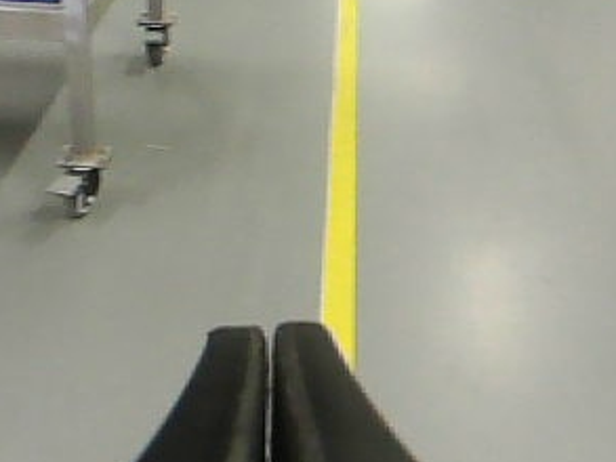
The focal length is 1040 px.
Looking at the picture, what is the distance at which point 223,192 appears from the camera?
194.7cm

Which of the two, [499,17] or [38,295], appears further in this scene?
[499,17]

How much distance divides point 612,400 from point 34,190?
1149 mm

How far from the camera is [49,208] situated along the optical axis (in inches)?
78.19

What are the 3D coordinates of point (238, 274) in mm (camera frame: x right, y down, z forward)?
(-112, 69, 1703)

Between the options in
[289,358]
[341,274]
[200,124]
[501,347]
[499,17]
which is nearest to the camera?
[289,358]

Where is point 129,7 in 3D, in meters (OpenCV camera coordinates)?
(-0.520, -0.654, 2.984)

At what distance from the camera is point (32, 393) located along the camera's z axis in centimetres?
153.7

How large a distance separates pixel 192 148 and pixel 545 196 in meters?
0.697

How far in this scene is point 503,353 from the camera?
156.9 centimetres

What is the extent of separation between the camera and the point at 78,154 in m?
1.940

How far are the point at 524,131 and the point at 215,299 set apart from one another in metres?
0.896

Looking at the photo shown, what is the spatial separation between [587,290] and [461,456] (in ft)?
1.567

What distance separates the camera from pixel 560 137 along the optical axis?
7.265 ft

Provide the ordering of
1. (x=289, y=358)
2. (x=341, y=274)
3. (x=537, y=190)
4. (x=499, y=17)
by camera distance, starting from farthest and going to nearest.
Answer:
(x=499, y=17)
(x=537, y=190)
(x=341, y=274)
(x=289, y=358)

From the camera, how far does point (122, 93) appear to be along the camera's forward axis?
2.438 metres

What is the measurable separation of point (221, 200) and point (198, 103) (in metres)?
0.461

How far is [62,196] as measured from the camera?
6.283 feet

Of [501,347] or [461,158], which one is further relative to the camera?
[461,158]

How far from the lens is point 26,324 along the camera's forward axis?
1673 millimetres

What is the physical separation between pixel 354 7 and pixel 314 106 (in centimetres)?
72.2

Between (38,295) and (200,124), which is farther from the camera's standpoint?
(200,124)

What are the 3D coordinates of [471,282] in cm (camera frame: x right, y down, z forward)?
(26.8, 8.2, 173.4)
